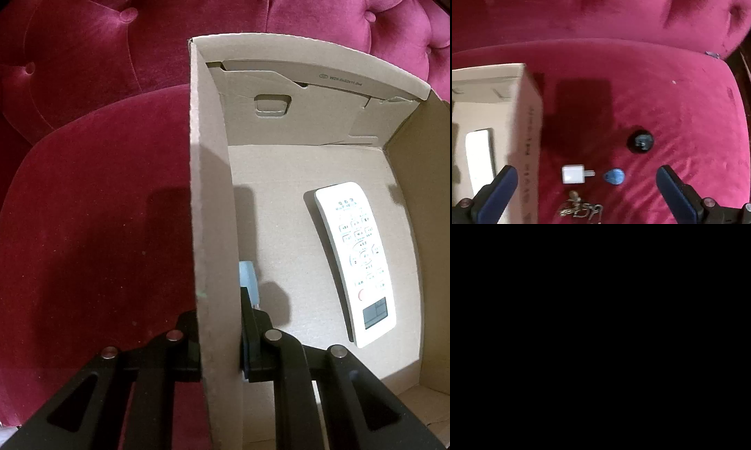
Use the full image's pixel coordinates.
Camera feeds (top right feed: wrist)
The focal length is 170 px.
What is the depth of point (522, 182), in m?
0.179
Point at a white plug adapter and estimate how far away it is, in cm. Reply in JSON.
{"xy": [573, 174], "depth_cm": 22.5}
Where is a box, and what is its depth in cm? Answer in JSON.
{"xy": [528, 133], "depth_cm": 20.7}
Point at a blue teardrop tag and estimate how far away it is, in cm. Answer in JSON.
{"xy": [614, 177], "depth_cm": 24.7}
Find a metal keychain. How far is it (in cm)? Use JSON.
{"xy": [580, 207], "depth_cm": 23.3}
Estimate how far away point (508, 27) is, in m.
0.302
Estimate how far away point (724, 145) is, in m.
0.268
